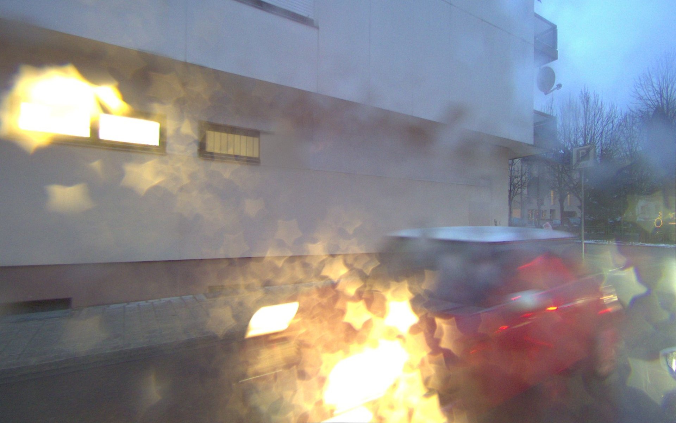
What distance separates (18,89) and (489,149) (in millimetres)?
11337

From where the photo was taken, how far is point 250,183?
23.2ft

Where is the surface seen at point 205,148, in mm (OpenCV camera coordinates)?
(-2589, -1204, 6662)

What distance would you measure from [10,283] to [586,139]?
16303 millimetres

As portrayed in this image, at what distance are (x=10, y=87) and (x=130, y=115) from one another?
5.09 feet

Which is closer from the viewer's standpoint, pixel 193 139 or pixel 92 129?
pixel 92 129

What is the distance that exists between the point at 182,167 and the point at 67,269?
2383 mm

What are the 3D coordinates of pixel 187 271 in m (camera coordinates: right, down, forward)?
(-2.83, 1.02, 6.43)

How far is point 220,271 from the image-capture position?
6.73m

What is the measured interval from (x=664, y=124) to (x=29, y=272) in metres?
32.1

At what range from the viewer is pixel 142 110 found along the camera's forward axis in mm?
6152

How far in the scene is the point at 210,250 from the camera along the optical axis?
6636mm

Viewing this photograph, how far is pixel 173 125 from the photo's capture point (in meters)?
6.33

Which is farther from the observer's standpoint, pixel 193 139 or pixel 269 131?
pixel 269 131

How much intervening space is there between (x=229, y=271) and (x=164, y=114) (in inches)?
120

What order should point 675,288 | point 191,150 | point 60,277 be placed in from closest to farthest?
point 60,277, point 191,150, point 675,288

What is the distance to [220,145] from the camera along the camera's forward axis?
689 cm

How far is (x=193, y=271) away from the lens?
21.2ft

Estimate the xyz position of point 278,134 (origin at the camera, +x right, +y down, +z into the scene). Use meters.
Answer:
(-1.34, -1.65, 7.45)

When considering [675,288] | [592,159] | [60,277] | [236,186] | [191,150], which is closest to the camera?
[60,277]

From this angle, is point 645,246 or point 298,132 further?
point 645,246

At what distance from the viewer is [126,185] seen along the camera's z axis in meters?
5.92

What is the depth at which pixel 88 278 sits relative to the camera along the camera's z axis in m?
5.62
